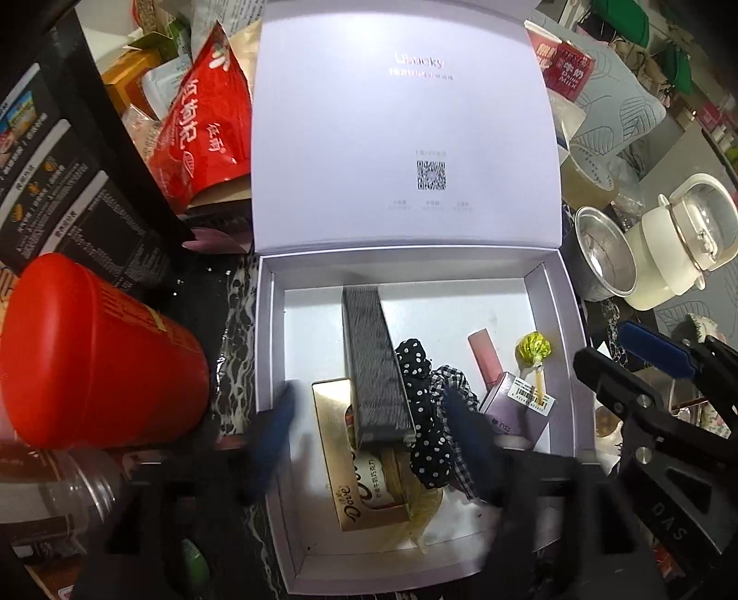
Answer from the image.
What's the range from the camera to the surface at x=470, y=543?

152 mm.

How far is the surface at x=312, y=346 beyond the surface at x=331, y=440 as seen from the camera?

54 mm.

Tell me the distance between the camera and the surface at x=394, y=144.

150 mm.

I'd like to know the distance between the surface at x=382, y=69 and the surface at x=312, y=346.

202 mm.

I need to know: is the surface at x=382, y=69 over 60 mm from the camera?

Yes.

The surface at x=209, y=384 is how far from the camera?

189 mm.

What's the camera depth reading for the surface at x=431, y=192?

161 mm.

